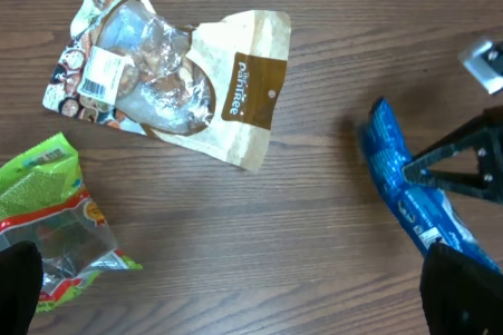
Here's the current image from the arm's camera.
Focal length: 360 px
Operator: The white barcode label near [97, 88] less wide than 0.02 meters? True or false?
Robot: False
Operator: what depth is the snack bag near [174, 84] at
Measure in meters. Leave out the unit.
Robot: 0.355
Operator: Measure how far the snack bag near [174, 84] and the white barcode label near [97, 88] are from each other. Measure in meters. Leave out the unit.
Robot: 0.073
